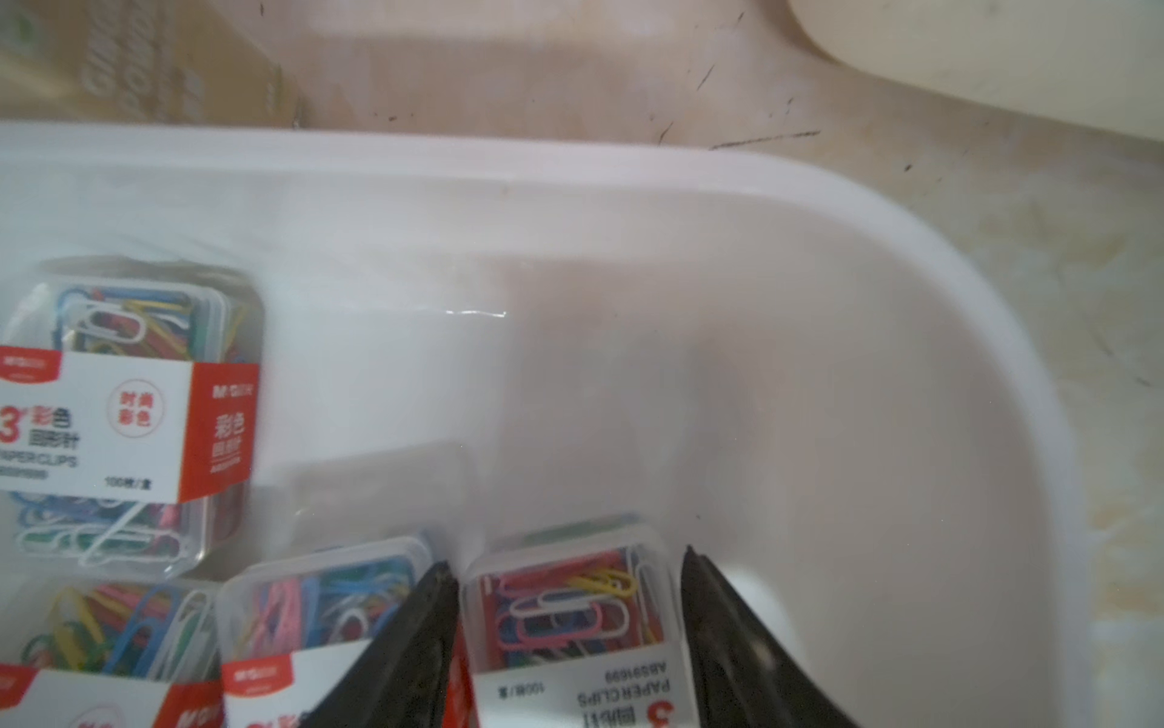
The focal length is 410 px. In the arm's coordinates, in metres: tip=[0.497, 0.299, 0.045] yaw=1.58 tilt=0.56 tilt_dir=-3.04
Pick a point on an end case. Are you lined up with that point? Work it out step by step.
End case: pixel (567, 614)
Where the gripper would land: (574, 575)
Gap right in the image ~ -0.002 m
Gap up in the image ~ -0.008 m
Image right, in the arm's axes = (cos(yaw), sin(yaw)) = (cos(1.58), sin(1.58)) = (-0.009, 1.000)
Image up, in the arm's axes = (-sin(yaw), cos(yaw)) = (-1.000, -0.009)
Move = gap right * image right + gap up * image up = -0.002 * (-0.009, 1.000) + (-0.008) * (-1.000, -0.009) = (0.008, -0.002) m
New position = tip + move = (0.497, 0.299) + (0.008, -0.002) = (0.505, 0.297) m
Distance to move = sqrt(0.008**2 + (-0.002)**2) = 0.008 m
Lined up (within 0.02 m)? 0.008 < 0.02, so yes
